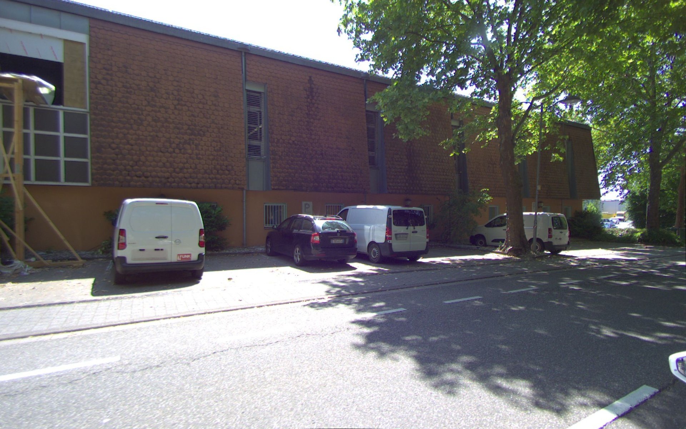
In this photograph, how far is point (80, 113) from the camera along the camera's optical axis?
11.0 m

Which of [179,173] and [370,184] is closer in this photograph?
[179,173]

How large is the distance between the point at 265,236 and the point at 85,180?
20.5ft

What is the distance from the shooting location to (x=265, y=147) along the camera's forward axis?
13.9 m

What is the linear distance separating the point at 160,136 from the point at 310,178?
5.57 meters

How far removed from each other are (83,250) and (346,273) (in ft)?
28.6

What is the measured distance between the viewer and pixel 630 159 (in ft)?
107

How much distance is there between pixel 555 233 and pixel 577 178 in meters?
13.5

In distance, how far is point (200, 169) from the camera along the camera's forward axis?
12.3 meters

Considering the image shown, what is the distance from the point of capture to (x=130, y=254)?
722 cm

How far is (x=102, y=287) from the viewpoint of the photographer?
23.8 feet

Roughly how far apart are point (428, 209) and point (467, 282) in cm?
1121

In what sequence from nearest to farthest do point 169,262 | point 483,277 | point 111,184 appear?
point 169,262, point 483,277, point 111,184

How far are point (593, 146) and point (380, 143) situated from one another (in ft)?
77.7

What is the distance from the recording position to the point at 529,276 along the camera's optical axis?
9091 mm

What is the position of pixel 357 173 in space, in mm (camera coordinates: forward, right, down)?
(15692, 520, -1874)

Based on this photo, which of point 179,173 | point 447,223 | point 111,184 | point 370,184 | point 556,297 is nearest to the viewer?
point 556,297

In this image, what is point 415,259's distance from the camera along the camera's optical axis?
1240cm

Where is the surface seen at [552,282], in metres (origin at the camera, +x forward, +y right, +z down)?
(8.33, 4.91, 1.48)

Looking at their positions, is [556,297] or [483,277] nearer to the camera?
[556,297]

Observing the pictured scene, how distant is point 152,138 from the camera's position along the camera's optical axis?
38.2 feet

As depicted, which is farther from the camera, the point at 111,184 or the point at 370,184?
the point at 370,184

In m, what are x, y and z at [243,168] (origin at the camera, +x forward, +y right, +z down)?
(13.11, -3.81, -1.75)
